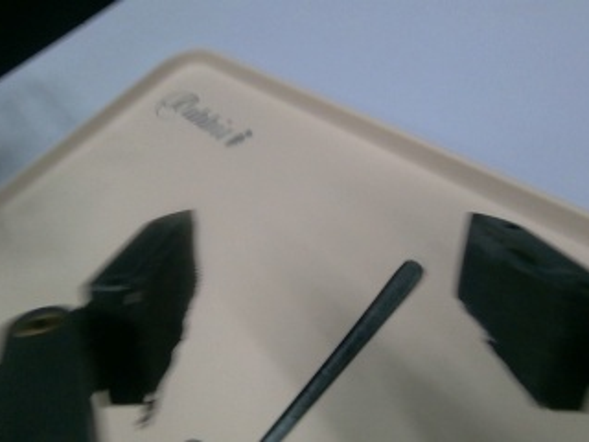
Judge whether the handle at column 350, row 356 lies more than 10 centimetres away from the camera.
yes
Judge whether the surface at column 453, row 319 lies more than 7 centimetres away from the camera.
yes
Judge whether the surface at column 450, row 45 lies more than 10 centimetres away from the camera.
yes
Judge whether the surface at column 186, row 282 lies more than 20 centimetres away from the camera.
no
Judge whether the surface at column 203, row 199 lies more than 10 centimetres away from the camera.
yes
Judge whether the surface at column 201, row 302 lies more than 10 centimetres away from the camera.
yes
